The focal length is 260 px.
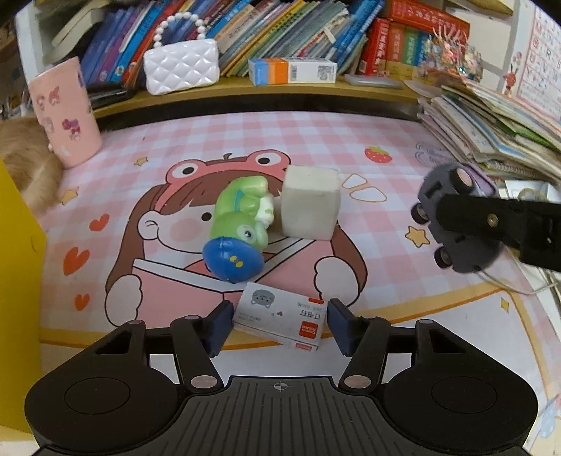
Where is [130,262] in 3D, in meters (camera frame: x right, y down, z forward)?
(-0.125, 0.017, 0.190)

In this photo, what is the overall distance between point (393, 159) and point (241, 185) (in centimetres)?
22.2

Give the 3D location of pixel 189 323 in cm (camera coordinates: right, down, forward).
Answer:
(-3.6, 3.1, 9.3)

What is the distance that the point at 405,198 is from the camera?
0.835 feet

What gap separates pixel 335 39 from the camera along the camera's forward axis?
367 mm

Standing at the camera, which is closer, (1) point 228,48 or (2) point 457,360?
(2) point 457,360

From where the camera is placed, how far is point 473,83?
9.00 inches

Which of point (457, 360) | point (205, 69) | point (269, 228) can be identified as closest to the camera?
point (457, 360)

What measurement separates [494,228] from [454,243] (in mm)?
26

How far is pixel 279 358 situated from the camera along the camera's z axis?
0.490ft

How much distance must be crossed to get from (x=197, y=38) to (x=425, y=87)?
43.4cm

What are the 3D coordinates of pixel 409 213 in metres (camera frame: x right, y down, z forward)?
(0.127, -0.028, 0.239)

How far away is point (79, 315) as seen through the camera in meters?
0.154

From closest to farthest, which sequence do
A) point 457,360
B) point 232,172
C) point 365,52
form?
point 457,360 → point 232,172 → point 365,52

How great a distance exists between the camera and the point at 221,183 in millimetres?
257

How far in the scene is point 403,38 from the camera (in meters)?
0.397

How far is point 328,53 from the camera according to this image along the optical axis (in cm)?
38.8

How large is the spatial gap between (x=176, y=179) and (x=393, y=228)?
0.227m

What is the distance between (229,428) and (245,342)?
0.114 m

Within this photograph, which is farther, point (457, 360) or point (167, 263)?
point (167, 263)

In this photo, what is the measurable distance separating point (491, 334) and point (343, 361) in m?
0.131

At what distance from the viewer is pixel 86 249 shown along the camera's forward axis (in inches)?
7.74
